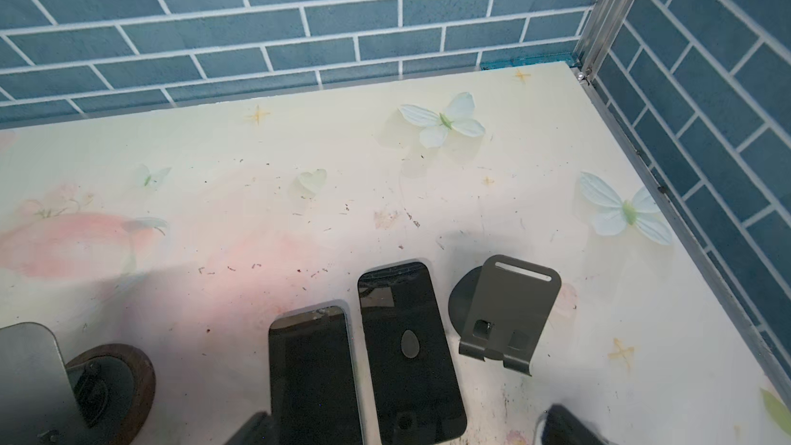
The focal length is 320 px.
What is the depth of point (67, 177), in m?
0.391
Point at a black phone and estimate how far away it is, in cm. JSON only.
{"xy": [413, 378], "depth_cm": 28.1}
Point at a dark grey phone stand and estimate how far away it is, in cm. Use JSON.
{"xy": [503, 296], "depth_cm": 25.3}
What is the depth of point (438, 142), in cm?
42.1
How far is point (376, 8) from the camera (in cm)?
42.7
